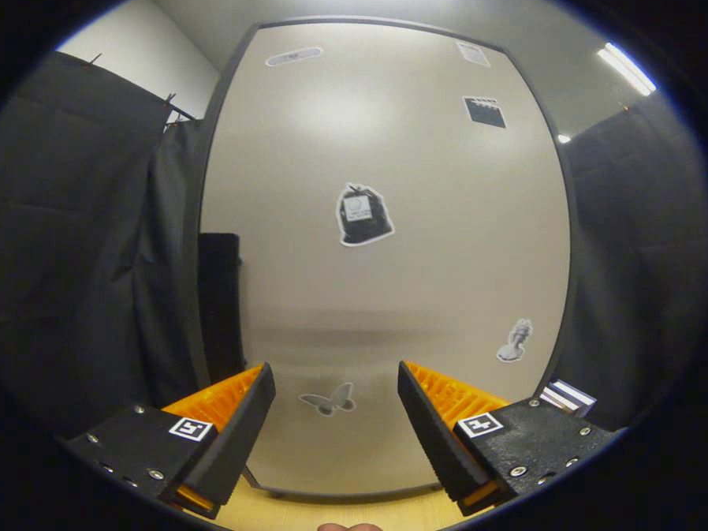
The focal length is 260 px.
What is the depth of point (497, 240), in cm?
19.0
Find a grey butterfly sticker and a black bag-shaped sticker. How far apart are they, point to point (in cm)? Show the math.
Grey butterfly sticker: pixel (509, 354), depth ≈ 19.4 cm
Black bag-shaped sticker: pixel (366, 226), depth ≈ 19.2 cm
Difference across the image ≈ 19.8 cm
Depth difference = 19.4 − 19.2 = 0.2 cm
Distance = √(difference across the image² + depth difference²) = √(19.8² + 0.2²) = 19.8 cm
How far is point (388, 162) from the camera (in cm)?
19.0
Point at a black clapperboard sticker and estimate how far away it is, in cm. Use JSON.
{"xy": [481, 106], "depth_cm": 18.7}
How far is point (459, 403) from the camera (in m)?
0.087
